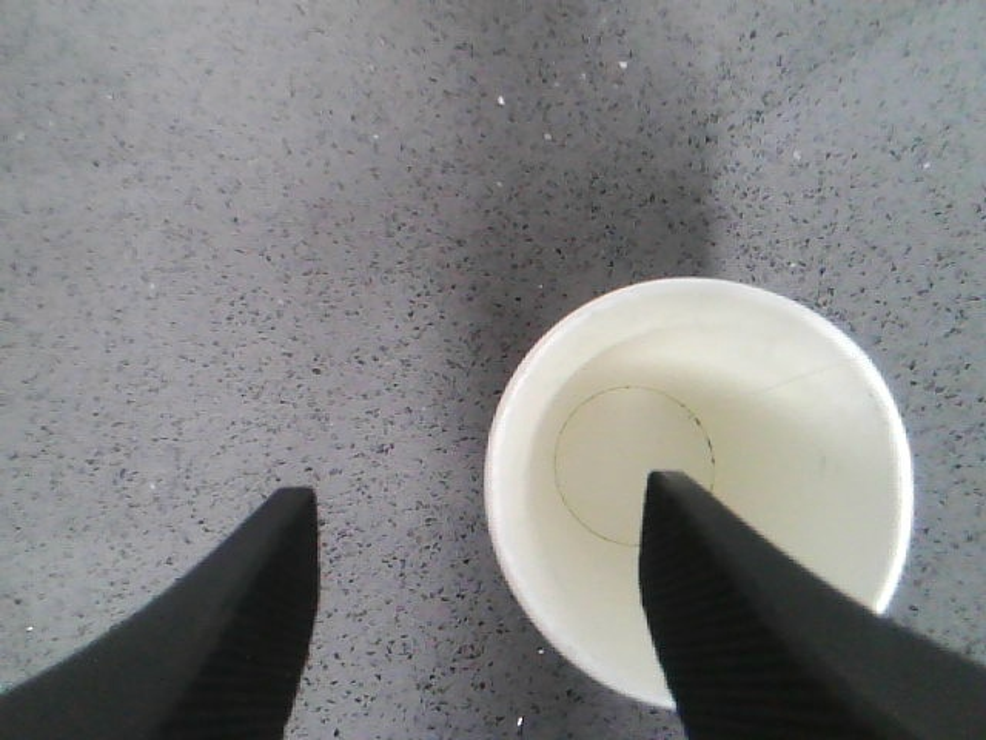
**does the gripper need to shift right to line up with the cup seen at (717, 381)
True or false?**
True

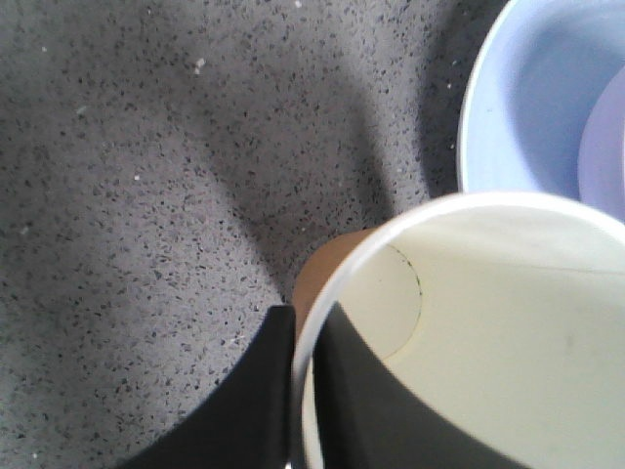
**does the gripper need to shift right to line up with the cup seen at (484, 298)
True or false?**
True

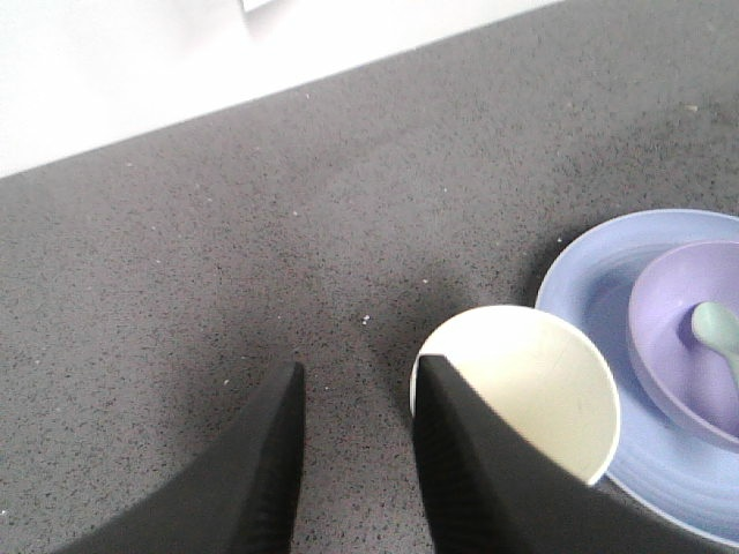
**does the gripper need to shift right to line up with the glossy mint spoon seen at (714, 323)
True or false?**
True

